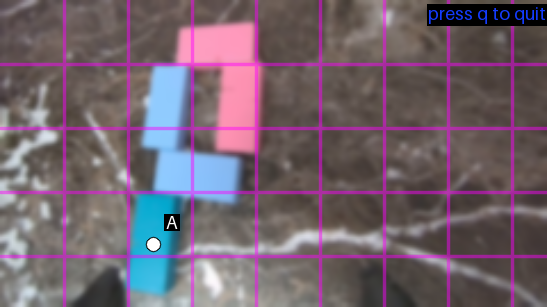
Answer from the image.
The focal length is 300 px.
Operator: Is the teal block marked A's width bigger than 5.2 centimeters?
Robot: no
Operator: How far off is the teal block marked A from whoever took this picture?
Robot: ~20.5 centimeters
